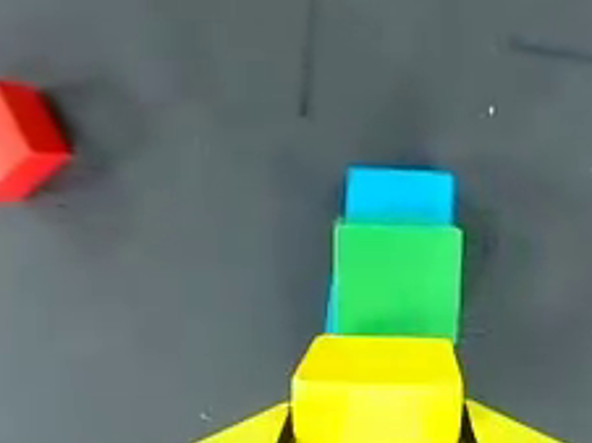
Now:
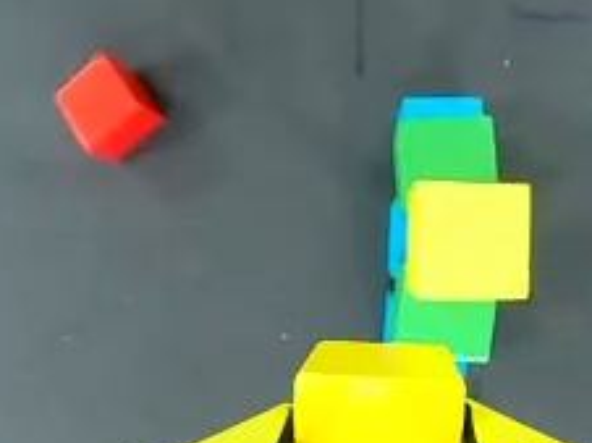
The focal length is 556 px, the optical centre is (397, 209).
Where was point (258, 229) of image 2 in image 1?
[179, 289]
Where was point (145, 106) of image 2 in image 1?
[45, 144]
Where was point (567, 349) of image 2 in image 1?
hidden
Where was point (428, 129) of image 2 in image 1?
[374, 230]
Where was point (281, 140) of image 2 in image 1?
[209, 185]
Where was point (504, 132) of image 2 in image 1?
[481, 192]
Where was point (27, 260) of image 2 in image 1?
out of view
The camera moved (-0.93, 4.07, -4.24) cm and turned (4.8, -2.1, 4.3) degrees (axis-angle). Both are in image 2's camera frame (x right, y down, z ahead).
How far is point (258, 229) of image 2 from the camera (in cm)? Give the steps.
In image 1: (179, 289)
Lens distortion: too large to triangulate
Depth ≈ 22.4 cm
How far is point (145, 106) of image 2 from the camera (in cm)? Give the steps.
In image 1: (45, 144)
Lens distortion: too large to triangulate
Depth ≈ 20.3 cm
